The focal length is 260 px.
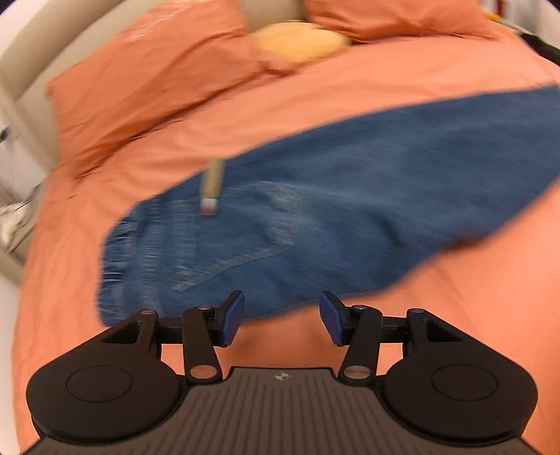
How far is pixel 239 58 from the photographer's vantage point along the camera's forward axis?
1.619 ft

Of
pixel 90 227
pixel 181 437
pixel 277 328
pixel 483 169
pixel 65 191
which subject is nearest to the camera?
pixel 181 437

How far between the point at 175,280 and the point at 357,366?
218mm

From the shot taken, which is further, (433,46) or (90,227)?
(433,46)

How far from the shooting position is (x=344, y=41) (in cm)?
52.7

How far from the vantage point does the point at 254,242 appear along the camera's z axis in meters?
0.250

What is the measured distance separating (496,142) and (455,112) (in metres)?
0.079

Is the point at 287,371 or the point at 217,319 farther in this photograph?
the point at 217,319

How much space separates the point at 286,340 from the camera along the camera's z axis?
0.193 m

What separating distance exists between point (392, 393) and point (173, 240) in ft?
0.852

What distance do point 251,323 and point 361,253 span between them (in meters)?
0.112

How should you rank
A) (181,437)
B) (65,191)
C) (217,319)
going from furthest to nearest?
(65,191) > (217,319) > (181,437)

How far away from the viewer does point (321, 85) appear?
0.445m

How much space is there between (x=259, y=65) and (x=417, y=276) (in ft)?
1.805

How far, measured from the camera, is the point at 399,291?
191 mm

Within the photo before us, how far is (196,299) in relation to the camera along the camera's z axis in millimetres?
225

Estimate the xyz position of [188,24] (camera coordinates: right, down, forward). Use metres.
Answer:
(-0.225, -0.492, 0.441)

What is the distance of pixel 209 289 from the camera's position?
0.753 ft

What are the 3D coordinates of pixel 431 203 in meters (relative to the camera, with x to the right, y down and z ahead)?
(0.149, -0.027, 0.229)

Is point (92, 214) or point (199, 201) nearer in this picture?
point (199, 201)

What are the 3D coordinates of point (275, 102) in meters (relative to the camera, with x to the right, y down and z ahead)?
(-0.013, -0.245, 0.452)

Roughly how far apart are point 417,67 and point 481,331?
1.683ft

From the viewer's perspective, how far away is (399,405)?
0.144 feet
